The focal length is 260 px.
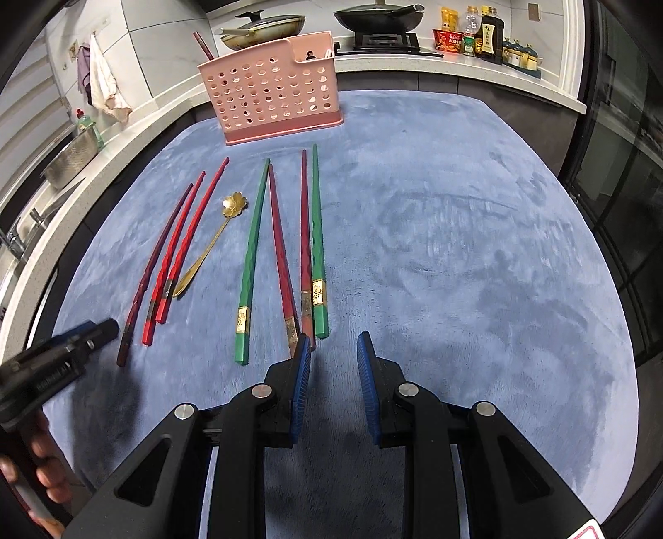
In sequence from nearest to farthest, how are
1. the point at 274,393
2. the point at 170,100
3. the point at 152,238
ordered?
1. the point at 274,393
2. the point at 152,238
3. the point at 170,100

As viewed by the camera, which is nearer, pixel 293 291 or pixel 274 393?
pixel 274 393

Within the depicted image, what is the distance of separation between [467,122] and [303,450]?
450mm

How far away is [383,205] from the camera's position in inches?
8.47

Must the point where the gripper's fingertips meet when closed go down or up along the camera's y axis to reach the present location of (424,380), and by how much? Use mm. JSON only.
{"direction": "down", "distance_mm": 22}

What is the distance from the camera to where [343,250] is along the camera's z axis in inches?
7.62

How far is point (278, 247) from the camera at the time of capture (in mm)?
201

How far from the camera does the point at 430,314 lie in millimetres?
155

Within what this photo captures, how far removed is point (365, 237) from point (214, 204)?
0.569ft

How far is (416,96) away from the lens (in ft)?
1.26

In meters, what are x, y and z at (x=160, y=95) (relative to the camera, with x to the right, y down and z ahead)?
(-0.586, -0.621, 0.547)

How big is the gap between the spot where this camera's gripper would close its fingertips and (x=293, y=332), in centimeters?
3.9

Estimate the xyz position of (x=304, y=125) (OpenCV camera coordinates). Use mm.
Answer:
(-41, -222, 322)

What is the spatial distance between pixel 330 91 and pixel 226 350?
1.100ft

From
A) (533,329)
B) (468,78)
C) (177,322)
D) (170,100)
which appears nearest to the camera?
(533,329)

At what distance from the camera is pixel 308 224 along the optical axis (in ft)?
0.70

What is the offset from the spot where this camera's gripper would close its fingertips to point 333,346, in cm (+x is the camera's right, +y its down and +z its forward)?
(-0.1, 0.5, 2.4)

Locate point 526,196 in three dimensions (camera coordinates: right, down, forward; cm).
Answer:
(20.5, -8.8, 20.5)

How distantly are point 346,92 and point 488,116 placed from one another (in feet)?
0.93

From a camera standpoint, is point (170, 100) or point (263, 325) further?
point (170, 100)

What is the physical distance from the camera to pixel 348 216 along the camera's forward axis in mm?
213

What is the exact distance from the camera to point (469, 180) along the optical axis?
22.4 centimetres

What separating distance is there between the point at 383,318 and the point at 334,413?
2.60 inches

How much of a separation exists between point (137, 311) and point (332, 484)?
0.22m

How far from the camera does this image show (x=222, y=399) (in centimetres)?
14.1

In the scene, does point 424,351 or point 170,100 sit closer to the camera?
point 424,351

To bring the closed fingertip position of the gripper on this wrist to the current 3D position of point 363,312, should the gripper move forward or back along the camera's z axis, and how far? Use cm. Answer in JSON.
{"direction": "forward", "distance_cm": 3.4}
